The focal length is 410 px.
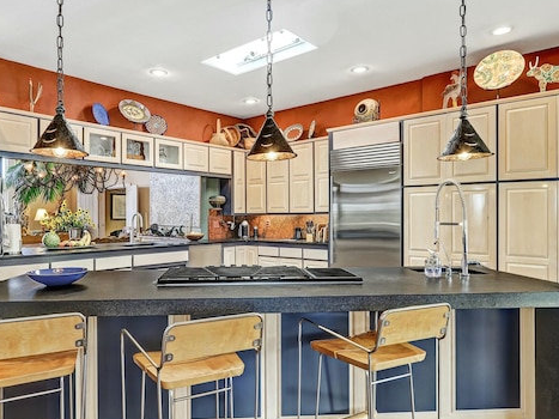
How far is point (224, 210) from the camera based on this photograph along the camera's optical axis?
6.27m

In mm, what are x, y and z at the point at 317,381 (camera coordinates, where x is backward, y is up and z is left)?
(-2231, -942, -206)

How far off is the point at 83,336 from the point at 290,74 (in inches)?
150

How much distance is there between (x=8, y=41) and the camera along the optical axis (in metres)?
3.58

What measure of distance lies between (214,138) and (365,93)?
2234 mm

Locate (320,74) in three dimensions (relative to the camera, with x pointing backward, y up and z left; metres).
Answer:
(-4.71, 1.54, -0.46)

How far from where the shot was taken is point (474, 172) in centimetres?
414

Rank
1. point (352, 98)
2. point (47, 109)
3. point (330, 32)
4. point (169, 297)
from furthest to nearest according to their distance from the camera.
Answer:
point (352, 98) > point (47, 109) > point (330, 32) > point (169, 297)

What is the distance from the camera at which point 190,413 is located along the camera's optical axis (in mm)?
2201

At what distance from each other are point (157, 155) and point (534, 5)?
4.08m

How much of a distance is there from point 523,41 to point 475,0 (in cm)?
110

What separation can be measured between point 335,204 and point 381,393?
3.00m

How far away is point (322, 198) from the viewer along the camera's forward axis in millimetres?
5472

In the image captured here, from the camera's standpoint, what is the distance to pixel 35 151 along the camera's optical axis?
2.32m

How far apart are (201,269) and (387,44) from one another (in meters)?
2.85

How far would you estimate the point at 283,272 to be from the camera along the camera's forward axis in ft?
7.96

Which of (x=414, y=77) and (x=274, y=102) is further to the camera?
(x=274, y=102)

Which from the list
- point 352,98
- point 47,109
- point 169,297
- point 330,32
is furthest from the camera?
point 352,98

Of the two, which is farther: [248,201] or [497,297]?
[248,201]

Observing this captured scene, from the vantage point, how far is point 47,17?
3.19m

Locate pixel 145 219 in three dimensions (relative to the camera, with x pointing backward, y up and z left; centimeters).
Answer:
(-530, -14, 179)

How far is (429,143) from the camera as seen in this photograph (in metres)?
4.44

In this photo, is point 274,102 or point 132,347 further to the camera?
point 274,102
